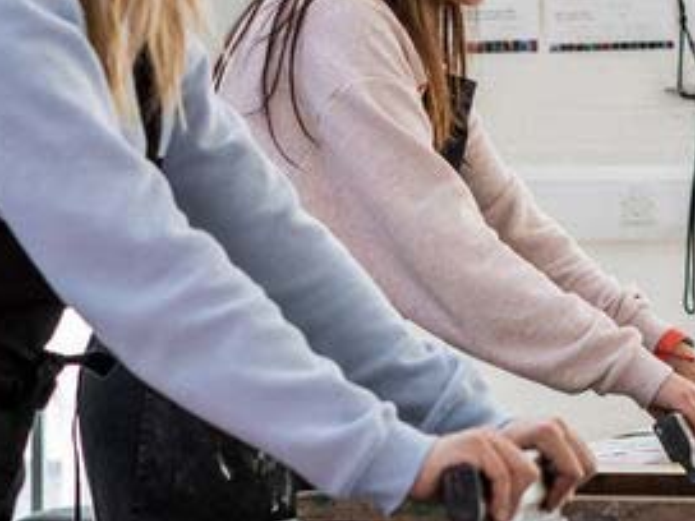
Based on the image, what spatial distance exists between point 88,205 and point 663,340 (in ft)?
4.07

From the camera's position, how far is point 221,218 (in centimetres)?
199

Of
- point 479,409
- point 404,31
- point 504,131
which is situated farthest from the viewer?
point 504,131

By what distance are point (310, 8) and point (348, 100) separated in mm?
106

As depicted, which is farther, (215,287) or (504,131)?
(504,131)

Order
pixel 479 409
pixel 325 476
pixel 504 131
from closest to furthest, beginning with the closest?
pixel 325 476 → pixel 479 409 → pixel 504 131

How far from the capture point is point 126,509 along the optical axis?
2.38m

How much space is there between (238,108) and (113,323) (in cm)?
94

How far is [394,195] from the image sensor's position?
8.14 ft

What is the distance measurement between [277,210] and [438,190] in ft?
1.70

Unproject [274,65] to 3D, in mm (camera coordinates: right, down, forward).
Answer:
(-72, -194, 2496)

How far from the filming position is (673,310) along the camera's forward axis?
5848 millimetres

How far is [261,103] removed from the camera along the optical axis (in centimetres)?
252

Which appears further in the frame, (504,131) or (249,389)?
(504,131)

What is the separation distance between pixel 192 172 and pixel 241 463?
46 cm

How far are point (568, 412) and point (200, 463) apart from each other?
3.76 meters

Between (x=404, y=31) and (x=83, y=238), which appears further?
(x=404, y=31)

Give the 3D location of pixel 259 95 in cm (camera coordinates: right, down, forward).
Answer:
(-9, -17, 252)

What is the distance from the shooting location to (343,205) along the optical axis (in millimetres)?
2530

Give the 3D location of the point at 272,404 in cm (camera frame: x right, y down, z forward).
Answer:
(-5, 9, 157)

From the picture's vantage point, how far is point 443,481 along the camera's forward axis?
1.55 metres

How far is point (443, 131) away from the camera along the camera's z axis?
105 inches

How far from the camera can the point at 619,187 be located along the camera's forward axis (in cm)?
589
